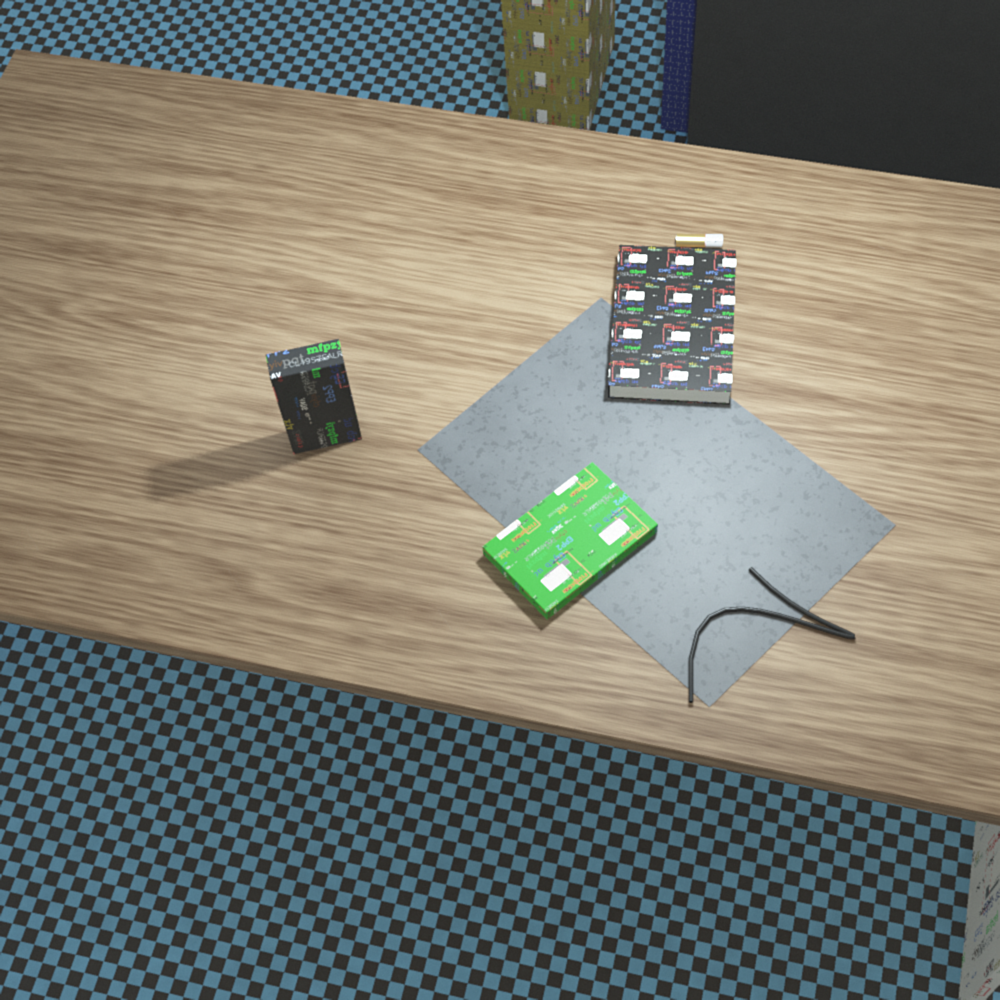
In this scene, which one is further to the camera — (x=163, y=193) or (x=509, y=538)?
(x=163, y=193)

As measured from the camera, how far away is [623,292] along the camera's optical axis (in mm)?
2172

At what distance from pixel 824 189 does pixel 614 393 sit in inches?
18.48

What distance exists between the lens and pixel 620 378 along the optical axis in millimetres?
2102

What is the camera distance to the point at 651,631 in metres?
1.949

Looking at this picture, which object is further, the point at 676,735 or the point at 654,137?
the point at 654,137

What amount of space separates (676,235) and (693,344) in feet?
0.652

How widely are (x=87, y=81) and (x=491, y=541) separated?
1.057m

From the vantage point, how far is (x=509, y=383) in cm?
214.4

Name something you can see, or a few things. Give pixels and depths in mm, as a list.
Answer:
- battery (699, 240): 2230 mm

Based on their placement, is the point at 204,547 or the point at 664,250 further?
the point at 664,250

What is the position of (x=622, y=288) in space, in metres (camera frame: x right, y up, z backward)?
(0.168, 0.290, -2.176)

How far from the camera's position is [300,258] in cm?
227.3

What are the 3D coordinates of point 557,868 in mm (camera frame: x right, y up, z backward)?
(97, -620, -2670)

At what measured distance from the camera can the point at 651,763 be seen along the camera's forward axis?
2754 mm

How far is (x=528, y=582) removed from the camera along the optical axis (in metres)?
1.967

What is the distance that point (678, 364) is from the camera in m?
2.108

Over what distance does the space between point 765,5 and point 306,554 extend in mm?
1580
